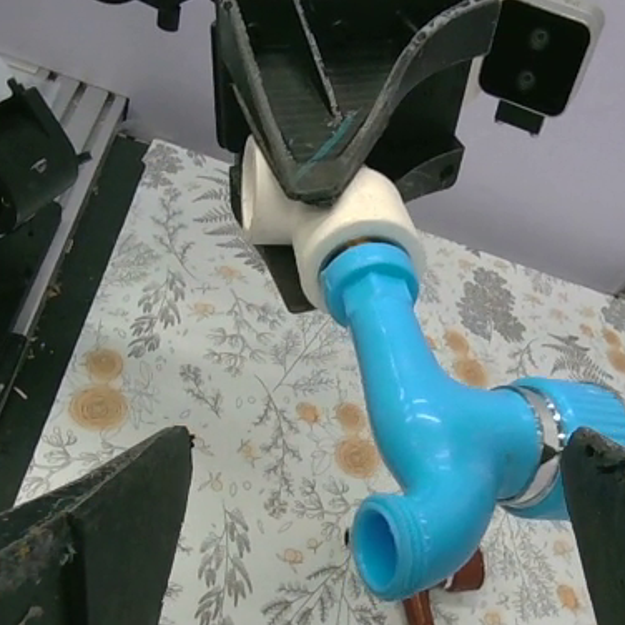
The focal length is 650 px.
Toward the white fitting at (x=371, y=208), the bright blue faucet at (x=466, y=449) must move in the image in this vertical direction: up.
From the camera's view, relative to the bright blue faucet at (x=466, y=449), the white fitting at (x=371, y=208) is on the left.
